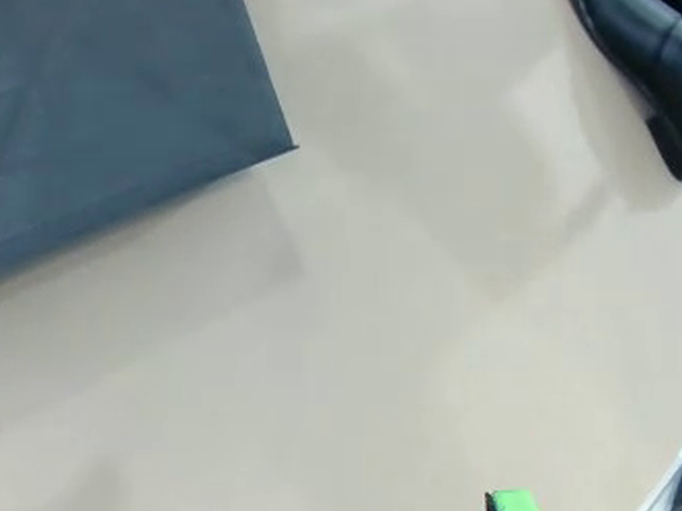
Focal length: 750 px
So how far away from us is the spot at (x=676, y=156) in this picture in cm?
67.5 centimeters

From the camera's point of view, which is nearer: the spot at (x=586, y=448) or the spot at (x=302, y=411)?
the spot at (x=302, y=411)

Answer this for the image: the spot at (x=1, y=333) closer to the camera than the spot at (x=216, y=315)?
yes

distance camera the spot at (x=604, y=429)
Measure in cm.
55.9 centimeters

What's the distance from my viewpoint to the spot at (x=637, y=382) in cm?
59.2 centimeters

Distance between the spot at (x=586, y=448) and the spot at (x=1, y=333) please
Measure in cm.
42.6 centimeters

